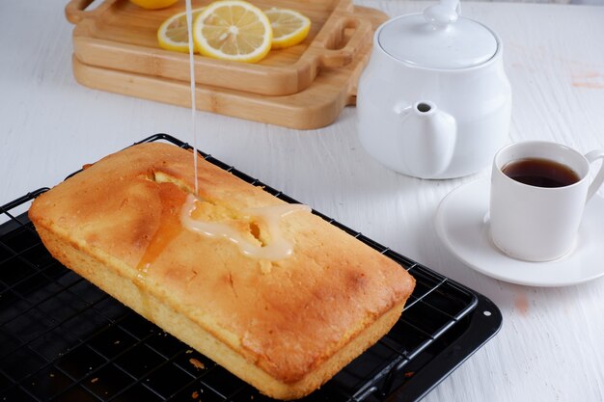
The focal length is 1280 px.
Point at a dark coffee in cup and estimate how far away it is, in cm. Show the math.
Pixel: (540, 173)
Opposite edges: (502, 168), (579, 177)
Apparent size = √((579 − 502)² + (177 − 168)²) = 78 px
True size ≈ 5.2 cm
Distance from the camera = focal length × true size / apparent size = 1280 × 5.2 / 78 = 85.3 cm
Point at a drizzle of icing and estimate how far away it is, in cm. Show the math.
Pixel: (236, 237)
Opposite edges: (180, 220), (290, 243)
Apparent size = √((290 − 180)² + (243 − 220)²) = 112 px
True size ≈ 6.9 cm
Distance from the camera = focal length × true size / apparent size = 1280 × 6.9 / 112 = 78.9 cm
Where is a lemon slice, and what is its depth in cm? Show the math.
Pixel: (176, 32)
Opposite edges: (164, 48), (202, 7)
Apparent size = √((202 − 164)² + (48 − 7)²) = 56 px
True size ≈ 4.7 cm
Distance from the camera = focal length × true size / apparent size = 1280 × 4.7 / 56 = 107.4 cm
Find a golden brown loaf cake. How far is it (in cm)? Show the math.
Pixel: (217, 276)
Opposite edges: (46, 192), (379, 336)
Apparent size = √((379 − 46)² + (336 − 192)²) = 363 px
True size ≈ 22.0 cm
Distance from the camera = focal length × true size / apparent size = 1280 × 22.0 / 363 = 77.6 cm
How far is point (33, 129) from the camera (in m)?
1.030
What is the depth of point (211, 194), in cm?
82.0
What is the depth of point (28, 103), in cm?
106.4
